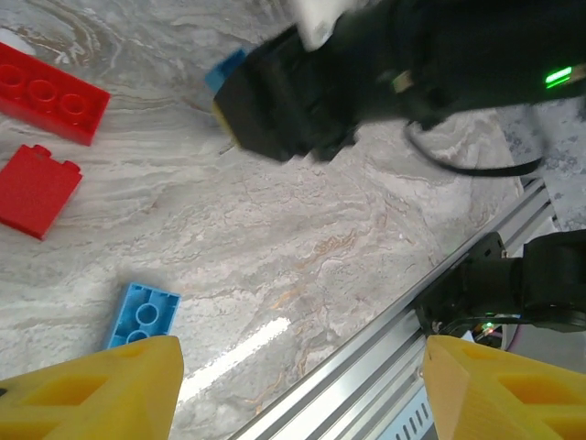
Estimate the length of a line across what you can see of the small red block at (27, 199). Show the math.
Real span ≈ 4.2 cm
Edges: (13, 227), (51, 155)
Span in pixels = sqrt((51 - 13)^2 + (227 - 155)^2) = 81 px
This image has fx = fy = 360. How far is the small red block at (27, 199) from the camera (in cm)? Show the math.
Depth = focal length * real span / span in pixels = 360 * 4.2 / 81 = 18.7 cm
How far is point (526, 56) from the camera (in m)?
0.12
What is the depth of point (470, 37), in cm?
12.9
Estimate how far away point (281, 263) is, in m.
0.30
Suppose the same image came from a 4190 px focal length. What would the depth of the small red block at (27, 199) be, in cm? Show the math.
Depth = focal length * real span / span in pixels = 4190 * 4.2 / 81 = 217.3 cm
